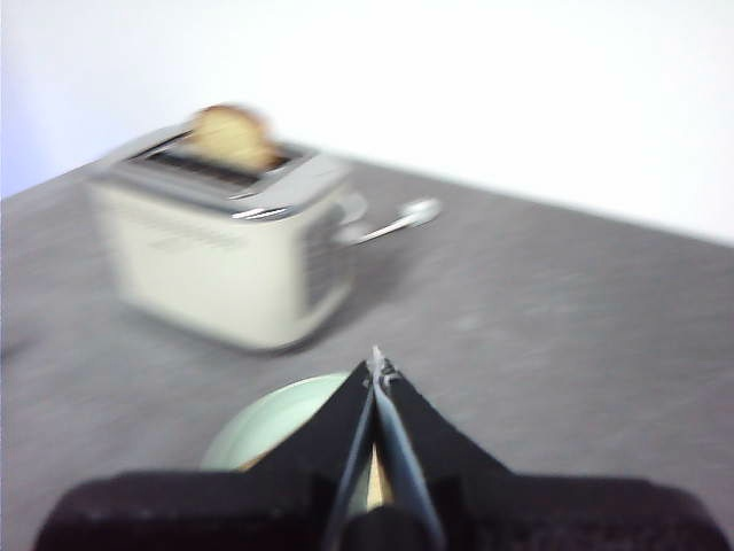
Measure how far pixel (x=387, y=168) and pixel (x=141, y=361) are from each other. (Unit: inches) 21.2 in
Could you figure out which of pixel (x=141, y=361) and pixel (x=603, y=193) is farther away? pixel (x=603, y=193)
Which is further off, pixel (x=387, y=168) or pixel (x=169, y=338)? pixel (x=387, y=168)
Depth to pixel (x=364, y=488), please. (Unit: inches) 4.4 in
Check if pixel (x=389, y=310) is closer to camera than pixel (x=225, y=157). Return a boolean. false
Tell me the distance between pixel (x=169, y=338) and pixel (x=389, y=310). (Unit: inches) 9.8 in
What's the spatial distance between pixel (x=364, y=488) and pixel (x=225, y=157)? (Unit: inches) 18.0 in
